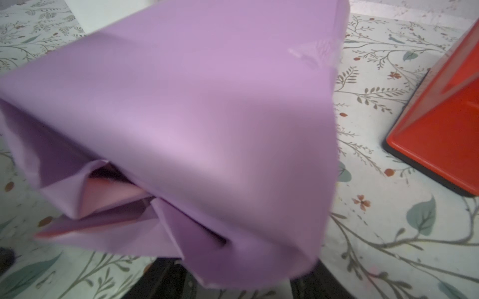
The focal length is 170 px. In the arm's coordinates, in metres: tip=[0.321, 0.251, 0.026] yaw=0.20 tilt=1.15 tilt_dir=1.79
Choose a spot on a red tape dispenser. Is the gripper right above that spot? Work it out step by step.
Red tape dispenser: at (433, 137)
Where the gripper would land: (239, 246)
Error right in the picture ~ 0.134 m
Error up in the picture ~ 0.057 m
Picture right, in the arm's axes = (cos(yaw), sin(yaw)) = (cos(0.20), sin(0.20)) = (0.980, 0.199)
Picture up, in the arm's axes = (-sin(yaw), cos(yaw)) = (-0.199, 0.980)
Move = error right * picture right + error up * picture up = 0.134 * (0.980, 0.199) + 0.057 * (-0.199, 0.980) = (0.120, 0.083) m
Target = tip + move = (0.321, 0.251) + (0.120, 0.083) = (0.441, 0.334) m
Distance to move = sqrt(0.120**2 + 0.083**2) = 0.146 m
Lined up (within 0.02 m)? 0.146 >= 0.02, so no
